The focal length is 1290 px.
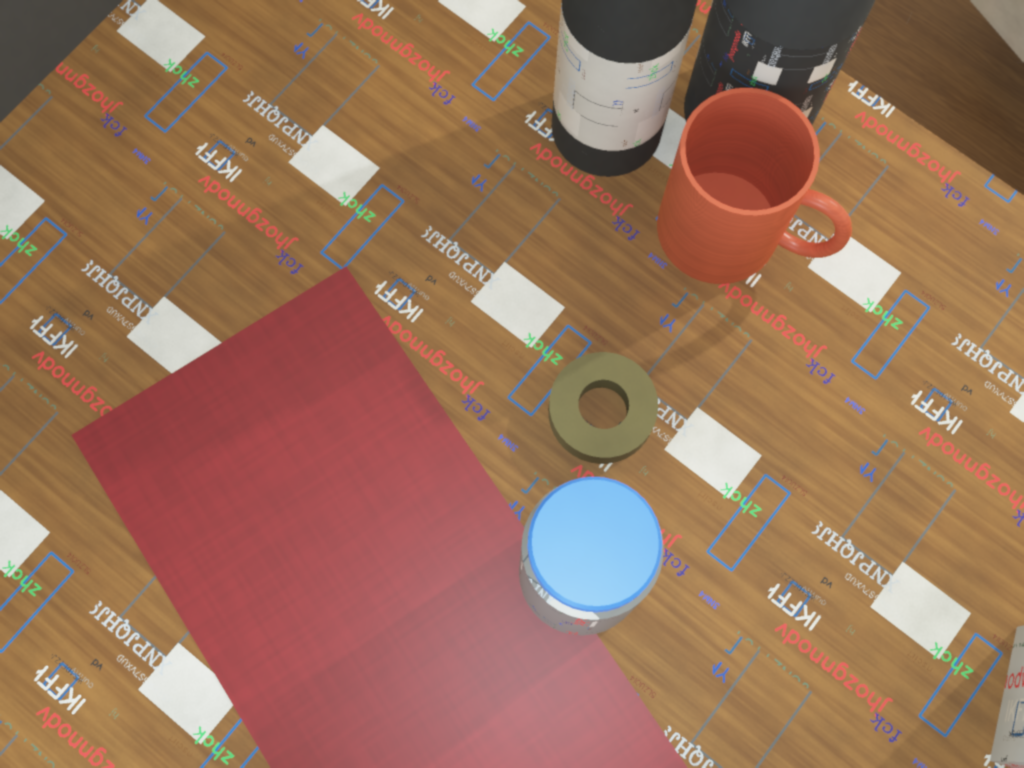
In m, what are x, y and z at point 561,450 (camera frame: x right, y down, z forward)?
(0.031, 0.042, 0.817)

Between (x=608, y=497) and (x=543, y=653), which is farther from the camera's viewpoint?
(x=543, y=653)

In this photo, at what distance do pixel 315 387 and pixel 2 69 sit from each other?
0.294m

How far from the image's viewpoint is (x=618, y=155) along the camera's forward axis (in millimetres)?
838

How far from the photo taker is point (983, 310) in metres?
0.845

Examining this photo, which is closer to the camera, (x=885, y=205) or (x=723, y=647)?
(x=723, y=647)

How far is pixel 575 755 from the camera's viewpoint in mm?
767

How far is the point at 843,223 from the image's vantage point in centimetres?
76.5

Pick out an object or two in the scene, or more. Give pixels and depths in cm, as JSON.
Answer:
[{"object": "jar", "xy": [589, 555], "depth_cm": 67.0}, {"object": "mug", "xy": [744, 172], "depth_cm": 85.6}]

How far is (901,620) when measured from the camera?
2.593ft

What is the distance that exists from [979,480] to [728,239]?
225 millimetres

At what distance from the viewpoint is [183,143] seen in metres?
0.872

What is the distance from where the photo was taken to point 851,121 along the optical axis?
88.1cm

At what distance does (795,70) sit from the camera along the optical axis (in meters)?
0.744

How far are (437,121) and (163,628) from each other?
0.378 metres

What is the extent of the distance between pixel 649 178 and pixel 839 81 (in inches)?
6.00

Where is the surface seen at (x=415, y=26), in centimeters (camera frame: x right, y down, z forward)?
(-6.7, -24.9, 89.8)

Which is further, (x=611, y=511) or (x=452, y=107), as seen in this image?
(x=452, y=107)
